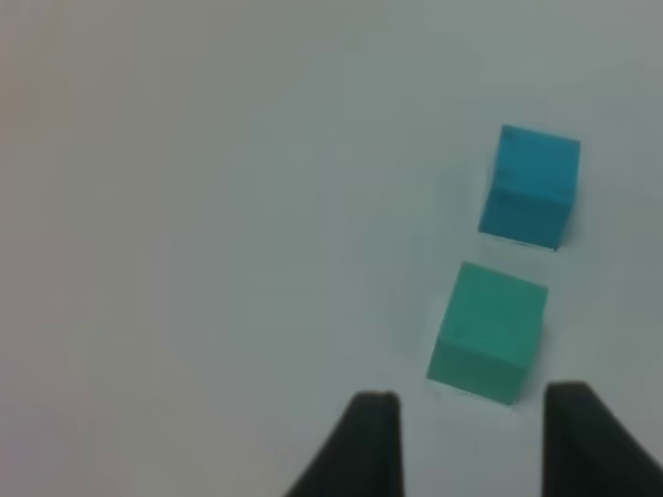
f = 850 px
Prompt: How much farther forward along the gripper's axis is the teal cube at (484, 352) than the fingertips?
Response: 8.1 inches.

Prompt: The blue cube at (535, 176): left or right of the hand?
Response: For the blue cube at (535, 176), it's right.

Prompt: Is the teal cube at (484, 352) on the gripper's right or left side?
Response: Right, that's it.

Prompt: From the fingertips, how far forward (along the gripper axis) is the blue cube at (535, 176)?
Response: Approx. 11.3 inches.

